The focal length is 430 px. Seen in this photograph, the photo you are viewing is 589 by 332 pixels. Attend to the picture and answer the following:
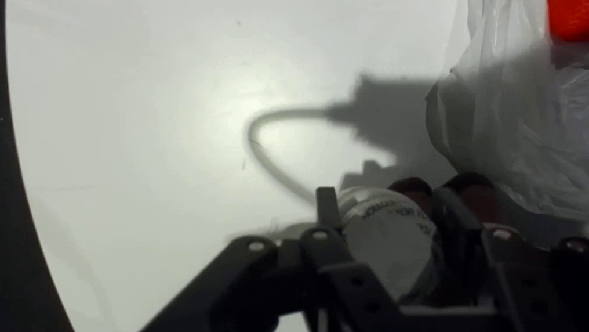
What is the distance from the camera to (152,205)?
1.031ft

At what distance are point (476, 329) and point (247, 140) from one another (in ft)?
0.75

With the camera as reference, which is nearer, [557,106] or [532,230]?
[557,106]

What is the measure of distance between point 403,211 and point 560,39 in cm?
17.8

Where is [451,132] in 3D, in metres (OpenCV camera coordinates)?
(0.106, -0.023, 0.282)

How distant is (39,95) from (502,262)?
0.32 meters

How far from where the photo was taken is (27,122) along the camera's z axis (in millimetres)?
315

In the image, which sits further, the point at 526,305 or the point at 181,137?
the point at 181,137

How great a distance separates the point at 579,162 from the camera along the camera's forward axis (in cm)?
24.7

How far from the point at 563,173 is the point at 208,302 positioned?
235mm

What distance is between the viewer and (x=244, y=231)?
0.31m

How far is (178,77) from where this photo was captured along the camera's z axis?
0.30 m

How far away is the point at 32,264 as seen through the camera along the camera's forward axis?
1.093 feet

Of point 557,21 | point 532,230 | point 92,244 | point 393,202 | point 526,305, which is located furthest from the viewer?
point 92,244

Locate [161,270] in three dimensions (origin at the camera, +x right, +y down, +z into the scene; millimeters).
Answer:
(-98, 77, 321)

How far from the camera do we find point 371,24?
28.1 centimetres

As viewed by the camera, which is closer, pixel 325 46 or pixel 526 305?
pixel 526 305

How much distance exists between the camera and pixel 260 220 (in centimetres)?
30.7

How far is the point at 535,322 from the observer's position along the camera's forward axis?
0.08 m

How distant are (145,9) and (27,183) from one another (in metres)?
0.16

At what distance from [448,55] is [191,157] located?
191mm

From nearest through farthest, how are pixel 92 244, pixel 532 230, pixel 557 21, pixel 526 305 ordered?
pixel 526 305, pixel 557 21, pixel 532 230, pixel 92 244

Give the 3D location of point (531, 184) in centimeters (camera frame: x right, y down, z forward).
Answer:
(14.0, 1.1, 24.7)
